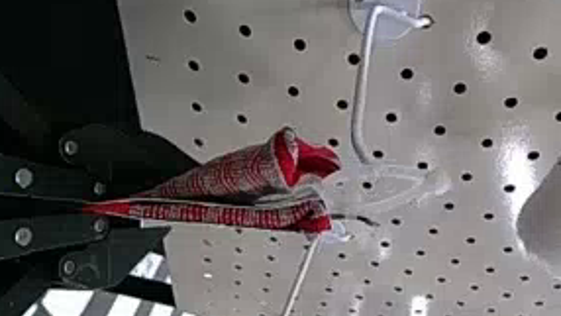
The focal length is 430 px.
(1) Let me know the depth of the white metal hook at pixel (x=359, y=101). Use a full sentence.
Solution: Relative to the camera, the white metal hook at pixel (x=359, y=101) sits at a depth of 6.0 inches.
